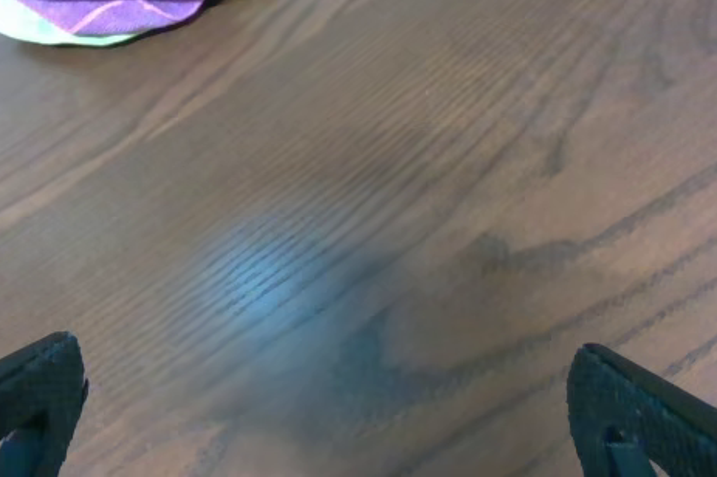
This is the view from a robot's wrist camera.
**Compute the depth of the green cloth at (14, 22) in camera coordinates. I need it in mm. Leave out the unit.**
402

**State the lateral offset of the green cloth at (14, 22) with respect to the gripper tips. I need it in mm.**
251 to the left

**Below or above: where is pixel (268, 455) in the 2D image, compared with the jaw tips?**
below

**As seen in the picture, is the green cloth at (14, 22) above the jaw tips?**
yes

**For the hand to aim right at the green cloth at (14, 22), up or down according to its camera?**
up

